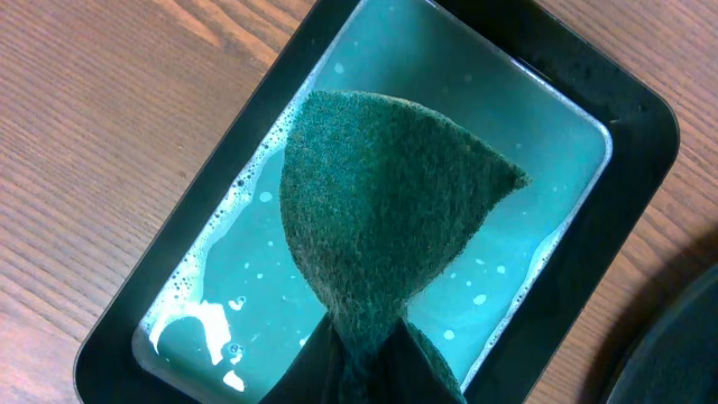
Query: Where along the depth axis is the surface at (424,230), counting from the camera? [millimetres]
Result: Depth: 83 mm.
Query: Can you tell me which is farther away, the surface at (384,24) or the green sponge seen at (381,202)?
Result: Probably the surface at (384,24).
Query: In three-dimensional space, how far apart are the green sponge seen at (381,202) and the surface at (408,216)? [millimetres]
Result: The distance is about 7 mm.
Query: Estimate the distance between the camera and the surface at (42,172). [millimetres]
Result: I'd say 192 mm.
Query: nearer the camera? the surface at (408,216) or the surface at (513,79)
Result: Pretty sure it's the surface at (408,216).
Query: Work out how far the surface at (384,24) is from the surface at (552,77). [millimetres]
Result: Roughly 100 mm.
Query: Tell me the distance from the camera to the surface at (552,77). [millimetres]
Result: I'd estimate 205 mm.
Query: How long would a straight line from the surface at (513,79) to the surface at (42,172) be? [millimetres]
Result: Roughly 264 mm.
